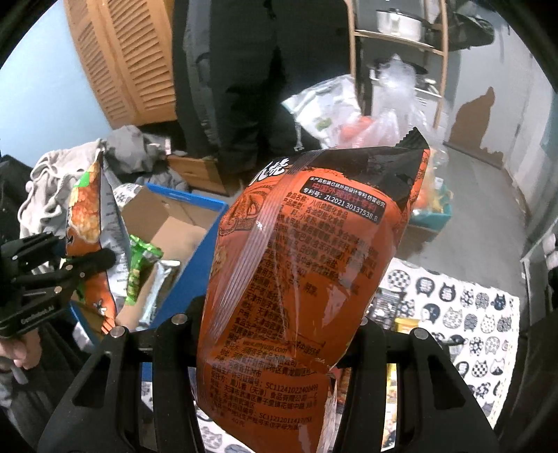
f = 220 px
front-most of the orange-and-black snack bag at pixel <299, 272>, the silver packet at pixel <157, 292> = The orange-and-black snack bag
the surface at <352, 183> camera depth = 8 centimetres
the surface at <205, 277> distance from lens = 31 centimetres
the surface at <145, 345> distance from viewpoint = 7 centimetres
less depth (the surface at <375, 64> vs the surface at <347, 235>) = The surface at <347, 235>
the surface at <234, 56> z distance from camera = 38 centimetres
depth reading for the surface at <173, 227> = 46 centimetres
